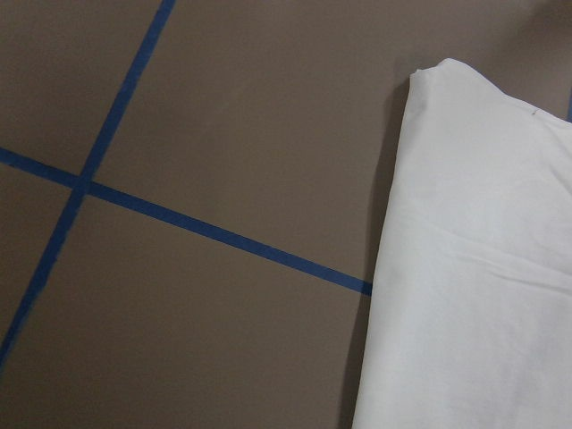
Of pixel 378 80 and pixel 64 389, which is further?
pixel 378 80

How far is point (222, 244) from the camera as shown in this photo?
0.311 m

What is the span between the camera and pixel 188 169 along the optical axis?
12.38 inches

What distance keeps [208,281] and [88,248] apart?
85mm

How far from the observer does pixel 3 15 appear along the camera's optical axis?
0.986 ft

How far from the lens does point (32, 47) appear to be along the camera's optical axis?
30.2cm

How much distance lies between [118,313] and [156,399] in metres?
0.064

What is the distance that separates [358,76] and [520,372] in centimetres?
28.9

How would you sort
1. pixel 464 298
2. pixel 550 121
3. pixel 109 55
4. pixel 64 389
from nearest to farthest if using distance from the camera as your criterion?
pixel 64 389, pixel 109 55, pixel 464 298, pixel 550 121

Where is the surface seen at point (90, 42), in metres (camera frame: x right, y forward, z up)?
(-0.148, 0.313, 0.132)

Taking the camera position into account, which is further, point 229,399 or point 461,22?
point 461,22

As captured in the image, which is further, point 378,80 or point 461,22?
point 461,22

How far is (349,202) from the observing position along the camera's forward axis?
0.342 meters

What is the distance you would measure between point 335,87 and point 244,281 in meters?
0.183

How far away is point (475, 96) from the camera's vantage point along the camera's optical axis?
1.230 feet

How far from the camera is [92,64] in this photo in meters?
0.310

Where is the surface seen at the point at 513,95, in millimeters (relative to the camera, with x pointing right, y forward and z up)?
(224, 409, 120)

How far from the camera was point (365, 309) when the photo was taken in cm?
33.0

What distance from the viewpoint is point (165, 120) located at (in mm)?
317

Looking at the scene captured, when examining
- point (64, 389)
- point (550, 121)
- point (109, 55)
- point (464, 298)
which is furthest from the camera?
point (550, 121)

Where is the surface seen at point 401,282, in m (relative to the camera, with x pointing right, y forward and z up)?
(0.093, 0.334, -0.053)

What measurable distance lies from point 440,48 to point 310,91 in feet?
0.472

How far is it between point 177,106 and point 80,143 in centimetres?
7.5
